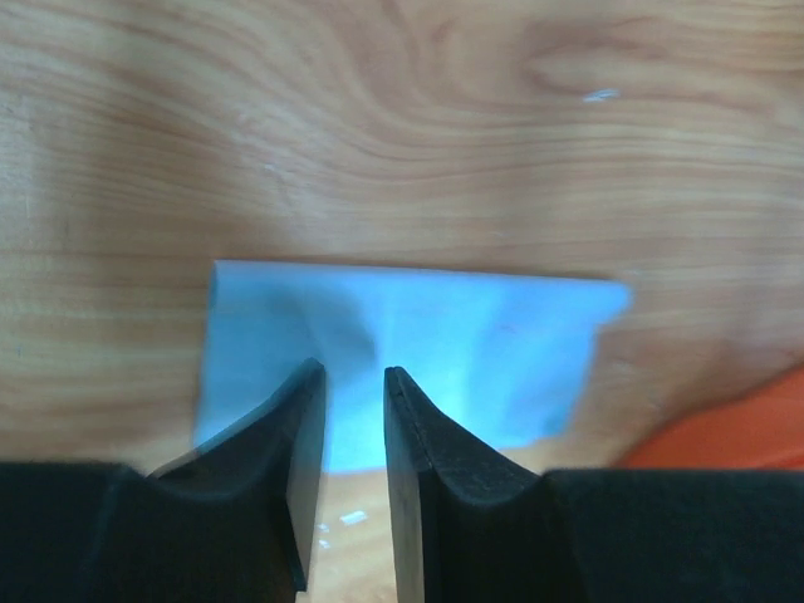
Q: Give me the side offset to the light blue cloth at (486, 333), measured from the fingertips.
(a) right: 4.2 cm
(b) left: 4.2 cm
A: a
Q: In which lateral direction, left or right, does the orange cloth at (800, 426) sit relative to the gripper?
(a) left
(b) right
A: b
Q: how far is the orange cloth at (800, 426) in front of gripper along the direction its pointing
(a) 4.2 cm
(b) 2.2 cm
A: b
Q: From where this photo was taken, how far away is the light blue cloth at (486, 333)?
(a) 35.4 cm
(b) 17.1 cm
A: b
